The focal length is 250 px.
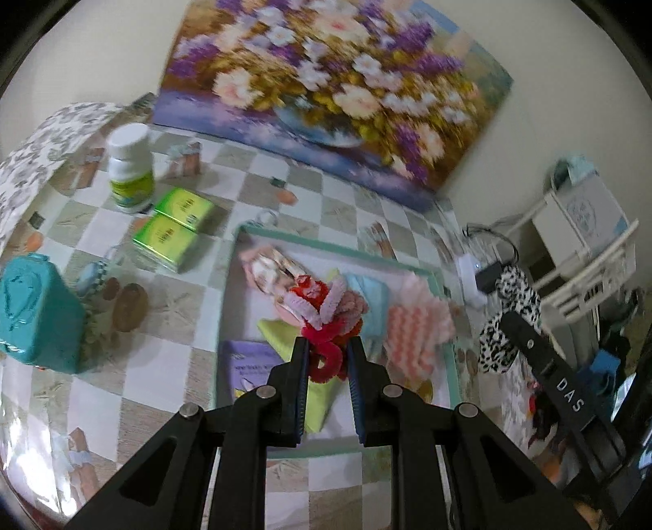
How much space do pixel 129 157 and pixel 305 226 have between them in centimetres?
24.1

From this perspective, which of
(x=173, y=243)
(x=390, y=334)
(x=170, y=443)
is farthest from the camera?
(x=390, y=334)

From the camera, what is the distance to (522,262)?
2.484 feet

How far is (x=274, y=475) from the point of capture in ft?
0.555

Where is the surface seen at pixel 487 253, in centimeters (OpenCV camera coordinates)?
(47.5, -7.9, 61.7)

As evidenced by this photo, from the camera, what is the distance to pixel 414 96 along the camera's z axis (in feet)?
1.075

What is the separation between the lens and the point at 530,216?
538 mm

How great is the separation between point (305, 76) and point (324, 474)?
1.725ft

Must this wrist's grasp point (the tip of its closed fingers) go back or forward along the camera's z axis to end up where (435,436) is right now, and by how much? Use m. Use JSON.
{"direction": "back", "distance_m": 0.070}

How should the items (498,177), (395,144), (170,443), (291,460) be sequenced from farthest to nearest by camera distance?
(498,177), (395,144), (291,460), (170,443)

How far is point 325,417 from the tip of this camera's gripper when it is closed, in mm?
129

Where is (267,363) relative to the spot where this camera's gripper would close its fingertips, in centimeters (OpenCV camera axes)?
(-4.9, 3.6, 7.1)

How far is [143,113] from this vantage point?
1.009 feet

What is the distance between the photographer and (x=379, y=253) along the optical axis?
1.216ft

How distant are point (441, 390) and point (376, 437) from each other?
0.930 feet

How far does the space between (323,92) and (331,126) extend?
0.215 ft

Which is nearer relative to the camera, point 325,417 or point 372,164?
point 325,417

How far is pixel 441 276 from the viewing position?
41.9cm

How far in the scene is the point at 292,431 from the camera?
0.209 feet

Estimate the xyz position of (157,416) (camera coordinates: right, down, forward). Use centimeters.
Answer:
(-14.2, 11.5, 15.4)

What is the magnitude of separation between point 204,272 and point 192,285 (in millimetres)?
20

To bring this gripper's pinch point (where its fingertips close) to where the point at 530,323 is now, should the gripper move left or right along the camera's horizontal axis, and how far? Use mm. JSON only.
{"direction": "right", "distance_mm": 143}

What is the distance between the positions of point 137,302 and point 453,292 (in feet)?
1.554

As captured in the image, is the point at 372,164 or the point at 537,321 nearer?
the point at 537,321

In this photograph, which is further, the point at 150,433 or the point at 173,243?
the point at 173,243

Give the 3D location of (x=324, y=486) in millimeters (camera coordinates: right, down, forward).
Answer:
(0, 196, 178)

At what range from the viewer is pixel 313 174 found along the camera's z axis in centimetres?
40.8
